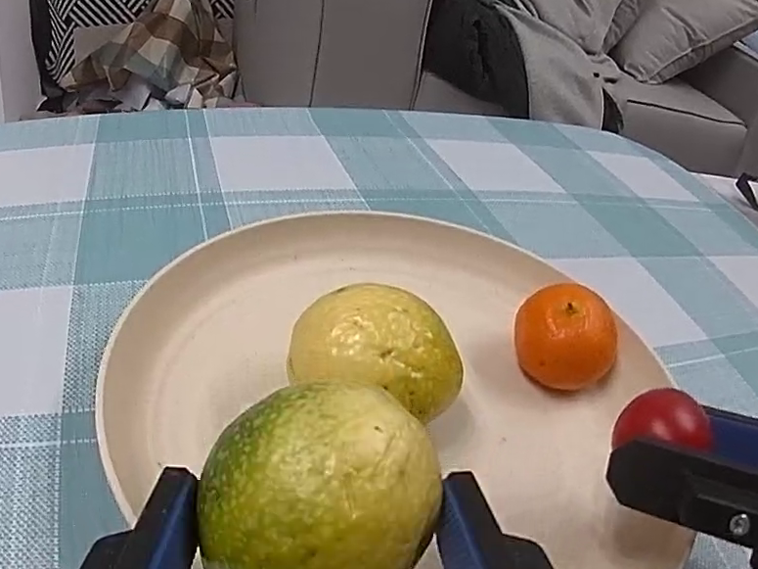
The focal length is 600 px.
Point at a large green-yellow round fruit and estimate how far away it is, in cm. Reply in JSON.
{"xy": [320, 493], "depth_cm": 9.7}
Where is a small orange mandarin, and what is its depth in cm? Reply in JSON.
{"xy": [564, 329], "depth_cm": 20.0}
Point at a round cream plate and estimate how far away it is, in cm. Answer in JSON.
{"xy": [200, 343], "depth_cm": 20.8}
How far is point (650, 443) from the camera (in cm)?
12.7
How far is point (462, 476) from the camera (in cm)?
11.3
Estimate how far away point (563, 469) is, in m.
0.19
